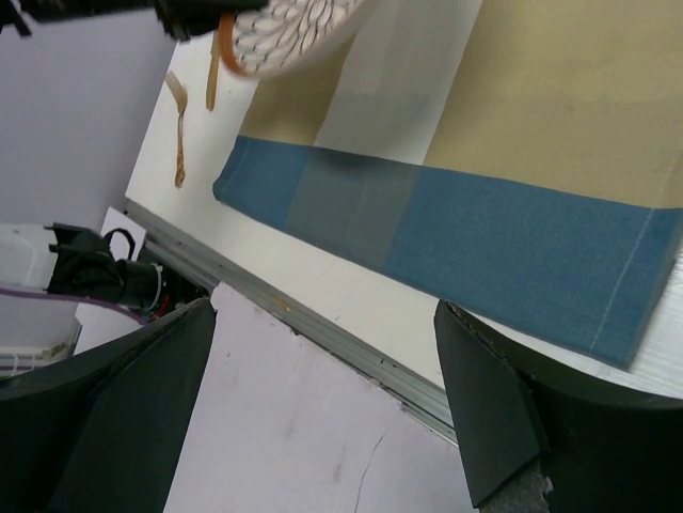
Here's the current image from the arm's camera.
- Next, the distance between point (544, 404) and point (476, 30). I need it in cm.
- 34.8 centimeters
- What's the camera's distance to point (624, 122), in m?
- 0.254 meters
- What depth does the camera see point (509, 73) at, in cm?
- 31.0 centimeters
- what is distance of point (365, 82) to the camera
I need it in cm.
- 40.9 centimeters
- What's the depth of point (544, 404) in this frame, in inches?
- 2.8 inches
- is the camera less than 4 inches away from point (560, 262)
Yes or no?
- No
